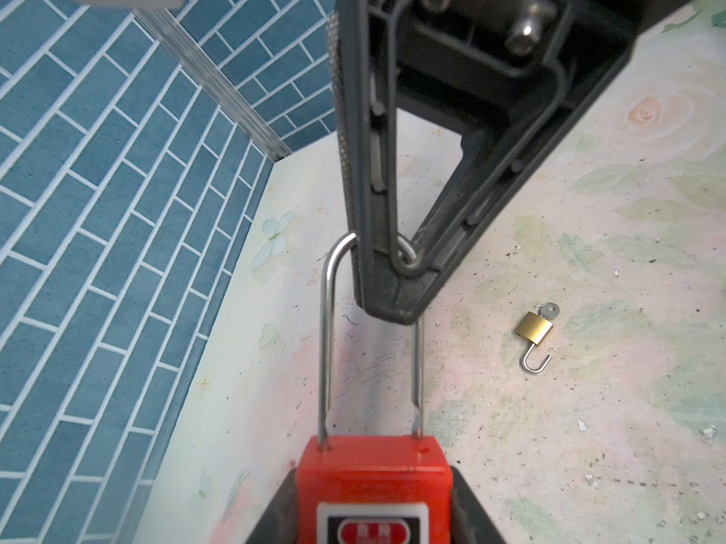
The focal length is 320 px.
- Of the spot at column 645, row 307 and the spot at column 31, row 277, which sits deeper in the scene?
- The spot at column 31, row 277
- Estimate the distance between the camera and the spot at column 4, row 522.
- 34.8 cm
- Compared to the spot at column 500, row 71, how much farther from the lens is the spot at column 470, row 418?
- 17.5 cm
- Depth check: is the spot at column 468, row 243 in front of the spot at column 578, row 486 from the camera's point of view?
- Yes
